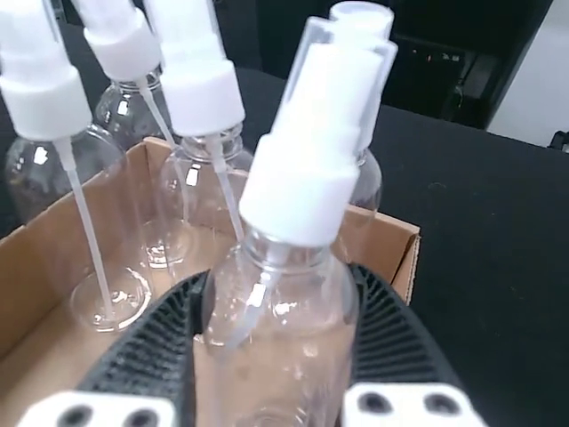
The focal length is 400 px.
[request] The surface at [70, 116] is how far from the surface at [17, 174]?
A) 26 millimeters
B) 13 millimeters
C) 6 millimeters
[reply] A
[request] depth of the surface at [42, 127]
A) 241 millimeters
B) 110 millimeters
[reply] B
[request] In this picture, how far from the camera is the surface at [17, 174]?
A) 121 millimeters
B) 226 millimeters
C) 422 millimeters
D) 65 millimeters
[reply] A
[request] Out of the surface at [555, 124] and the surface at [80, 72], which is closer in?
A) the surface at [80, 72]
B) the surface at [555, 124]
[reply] A
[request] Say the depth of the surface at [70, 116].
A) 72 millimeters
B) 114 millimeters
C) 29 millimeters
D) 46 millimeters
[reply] B
